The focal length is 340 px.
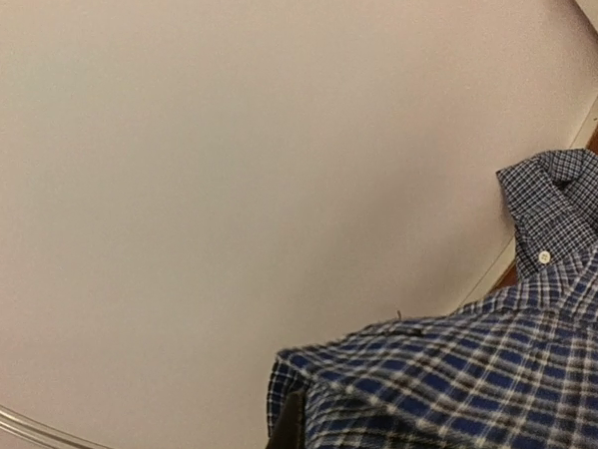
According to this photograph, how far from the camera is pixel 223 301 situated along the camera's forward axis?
1.092 ft

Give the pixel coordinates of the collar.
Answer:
(554, 208)

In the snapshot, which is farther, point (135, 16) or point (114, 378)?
point (114, 378)

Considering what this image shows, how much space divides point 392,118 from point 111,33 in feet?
0.826

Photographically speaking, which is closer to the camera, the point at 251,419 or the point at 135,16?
the point at 135,16

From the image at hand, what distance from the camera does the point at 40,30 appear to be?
0.634ft

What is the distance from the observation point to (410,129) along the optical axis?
0.289 metres

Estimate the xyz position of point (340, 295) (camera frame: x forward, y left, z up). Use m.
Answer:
(0.353, -0.045, -0.077)

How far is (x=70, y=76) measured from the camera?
0.715ft

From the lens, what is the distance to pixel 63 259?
0.283m

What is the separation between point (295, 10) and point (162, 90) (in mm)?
124

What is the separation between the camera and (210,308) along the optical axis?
33.4 cm

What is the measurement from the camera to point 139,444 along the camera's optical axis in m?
0.431

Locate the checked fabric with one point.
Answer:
(474, 383)

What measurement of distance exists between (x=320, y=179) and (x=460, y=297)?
0.246 meters

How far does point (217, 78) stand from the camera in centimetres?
24.5

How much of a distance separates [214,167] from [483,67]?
27.4cm

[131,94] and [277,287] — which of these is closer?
[131,94]

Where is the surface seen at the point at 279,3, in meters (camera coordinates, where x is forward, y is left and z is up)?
(0.227, 0.016, 0.175)
